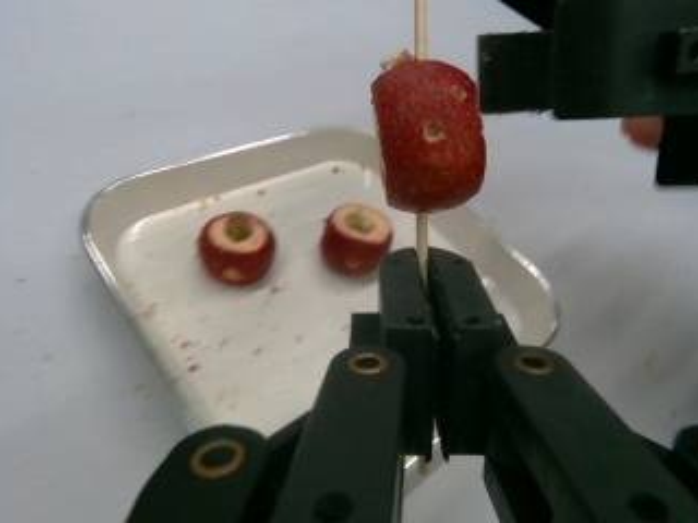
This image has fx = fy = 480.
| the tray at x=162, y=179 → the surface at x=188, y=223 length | 20mm |
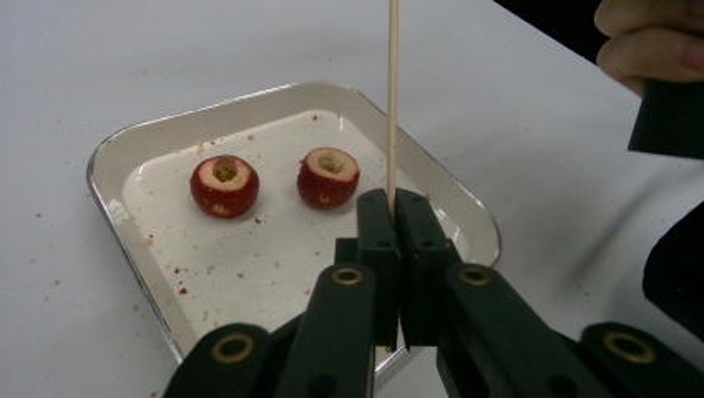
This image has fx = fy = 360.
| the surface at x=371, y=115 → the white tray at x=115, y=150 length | 136mm |
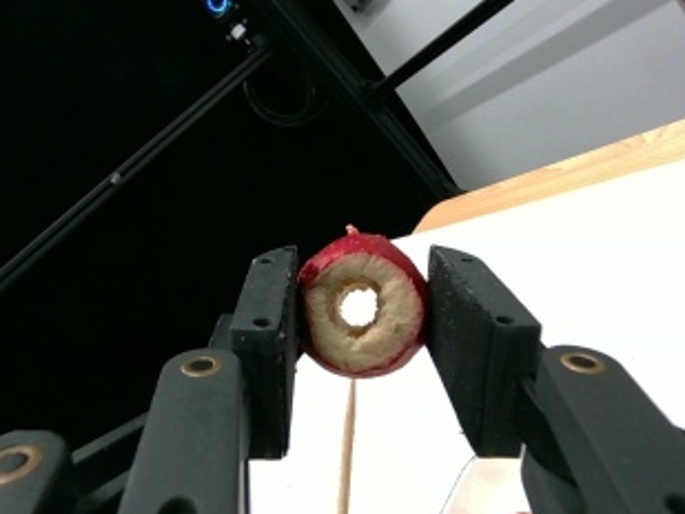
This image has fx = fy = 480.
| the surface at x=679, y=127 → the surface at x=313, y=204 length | 1180mm |
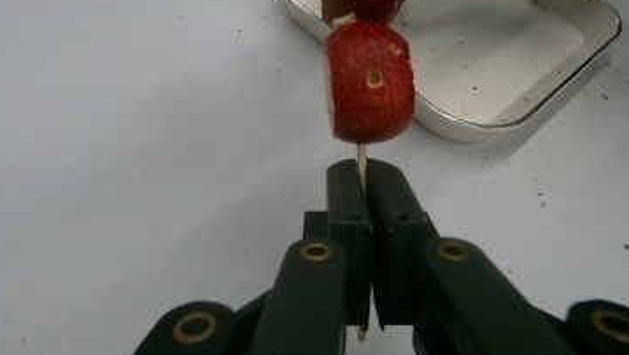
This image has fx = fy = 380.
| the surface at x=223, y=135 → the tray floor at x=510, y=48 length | 161mm |
